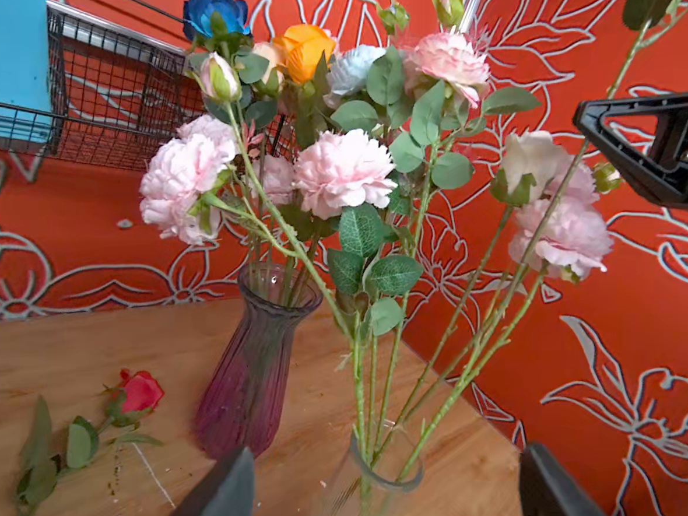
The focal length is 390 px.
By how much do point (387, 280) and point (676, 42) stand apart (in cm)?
67.8

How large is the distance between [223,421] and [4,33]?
430mm

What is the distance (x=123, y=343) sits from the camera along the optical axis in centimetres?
63.2

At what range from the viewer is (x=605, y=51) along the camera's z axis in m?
0.653

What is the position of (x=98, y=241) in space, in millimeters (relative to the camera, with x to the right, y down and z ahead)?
(-374, -26, 649)

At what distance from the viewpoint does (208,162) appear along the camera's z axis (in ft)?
0.890

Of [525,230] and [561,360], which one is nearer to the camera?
[525,230]

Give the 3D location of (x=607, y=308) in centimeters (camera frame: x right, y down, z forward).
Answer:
(47.7, 8.4, 66.4)

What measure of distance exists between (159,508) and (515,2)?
991mm

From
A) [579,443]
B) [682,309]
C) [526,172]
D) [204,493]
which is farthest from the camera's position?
[579,443]

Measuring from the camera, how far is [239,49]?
431 mm

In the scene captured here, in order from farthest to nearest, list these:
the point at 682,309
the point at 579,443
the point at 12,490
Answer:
the point at 579,443 > the point at 682,309 > the point at 12,490

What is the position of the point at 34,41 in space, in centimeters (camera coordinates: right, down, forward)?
(-30.3, -20.2, 41.3)

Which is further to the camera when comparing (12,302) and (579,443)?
(579,443)

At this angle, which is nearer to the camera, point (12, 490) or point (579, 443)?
point (12, 490)

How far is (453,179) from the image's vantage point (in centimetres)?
34.3

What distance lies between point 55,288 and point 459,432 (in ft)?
2.265

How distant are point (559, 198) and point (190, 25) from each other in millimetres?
395

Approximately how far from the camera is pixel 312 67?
0.441 meters

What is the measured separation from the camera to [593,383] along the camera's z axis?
68.5 centimetres

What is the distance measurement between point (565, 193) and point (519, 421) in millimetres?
645

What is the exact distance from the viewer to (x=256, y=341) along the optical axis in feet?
1.527

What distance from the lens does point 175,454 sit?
50.4cm
